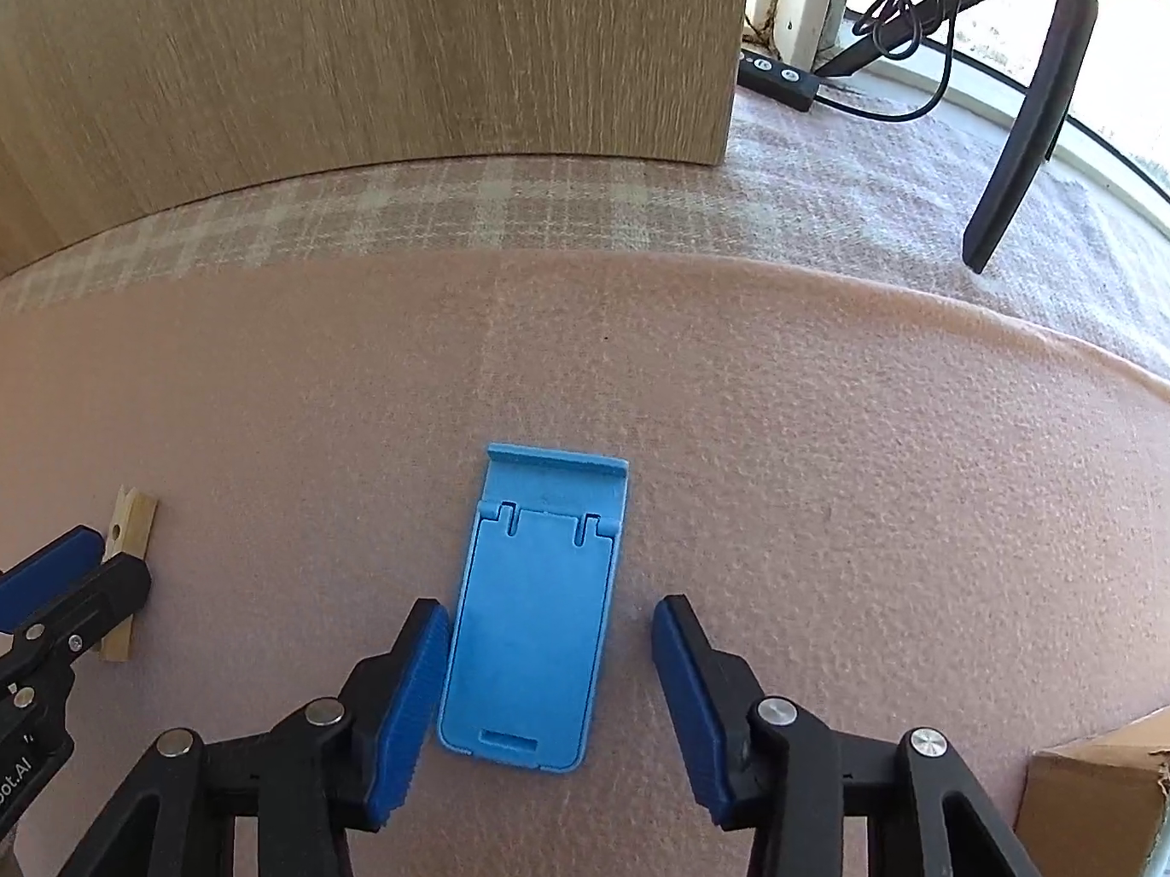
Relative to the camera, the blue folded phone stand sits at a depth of 12 centimeters.
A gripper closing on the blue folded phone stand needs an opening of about 4 centimeters.
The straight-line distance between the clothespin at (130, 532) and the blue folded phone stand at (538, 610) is 14 centimeters.
